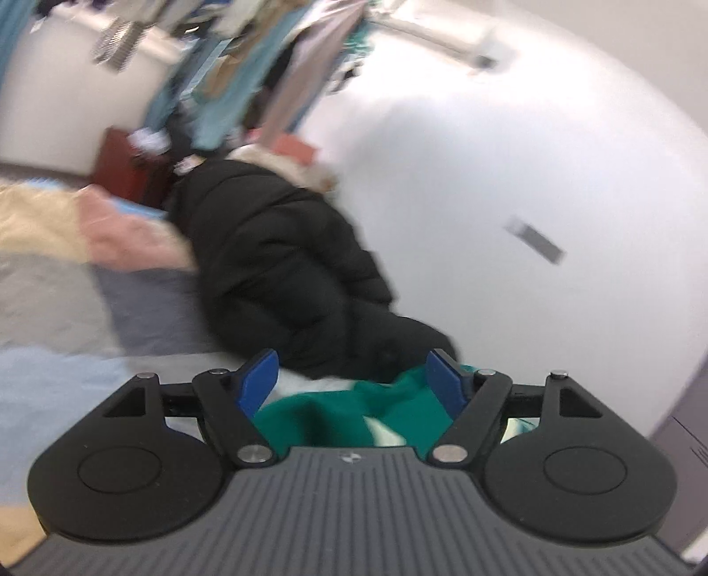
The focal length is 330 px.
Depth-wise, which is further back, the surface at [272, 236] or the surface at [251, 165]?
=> the surface at [251, 165]
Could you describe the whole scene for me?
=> A black gripper with blue fingertip pads reaches over a bed with patchwork-style bedding, with green fabric just in front of it. A puffy black item lies further back, beside a plain white wall. Clothes hang in the blurry background, and the whole view is tilted.
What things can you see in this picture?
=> Patchwork bedding, a puffy black item, green fabric, hanging clothes, a gripper
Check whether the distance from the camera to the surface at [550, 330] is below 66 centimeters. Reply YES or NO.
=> NO
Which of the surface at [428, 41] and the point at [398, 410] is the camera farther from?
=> the surface at [428, 41]
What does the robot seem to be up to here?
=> It seems to be handling a piece of clothing or fabric on a bed.
